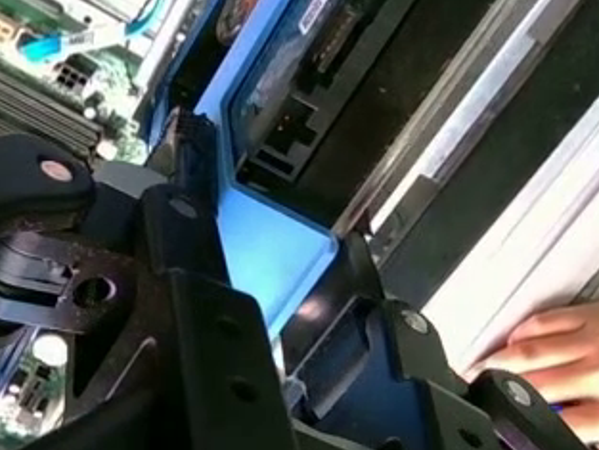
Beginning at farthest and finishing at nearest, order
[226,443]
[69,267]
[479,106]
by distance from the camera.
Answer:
1. [479,106]
2. [69,267]
3. [226,443]

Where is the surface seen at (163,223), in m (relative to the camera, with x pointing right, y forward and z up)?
(-0.020, 0.108, 0.000)

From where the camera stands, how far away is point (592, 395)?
0.412 metres

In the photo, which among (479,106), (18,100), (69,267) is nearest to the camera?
(69,267)

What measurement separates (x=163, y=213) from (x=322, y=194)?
0.047 m

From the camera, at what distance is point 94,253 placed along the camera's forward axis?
0.104 meters

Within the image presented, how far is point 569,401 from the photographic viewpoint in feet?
1.382

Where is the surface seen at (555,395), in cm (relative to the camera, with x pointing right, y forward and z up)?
(13.6, 41.8, -9.2)

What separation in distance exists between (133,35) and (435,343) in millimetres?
206

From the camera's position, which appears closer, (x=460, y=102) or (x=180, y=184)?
(x=180, y=184)

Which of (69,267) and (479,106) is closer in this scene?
(69,267)

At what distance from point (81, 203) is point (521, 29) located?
0.137 meters

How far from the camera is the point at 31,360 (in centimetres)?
40.9

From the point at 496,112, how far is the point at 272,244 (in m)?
0.088

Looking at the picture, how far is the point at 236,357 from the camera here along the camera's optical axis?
0.277 feet

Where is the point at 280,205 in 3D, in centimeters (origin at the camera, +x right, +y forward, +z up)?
(-0.4, 14.7, 0.4)

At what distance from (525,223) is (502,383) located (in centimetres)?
31.2

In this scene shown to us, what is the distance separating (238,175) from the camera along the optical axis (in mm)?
147

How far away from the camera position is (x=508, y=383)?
12.3cm

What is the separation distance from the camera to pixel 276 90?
0.149 meters

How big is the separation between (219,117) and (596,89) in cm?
10.0

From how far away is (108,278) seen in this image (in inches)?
4.21

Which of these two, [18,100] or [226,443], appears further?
[18,100]
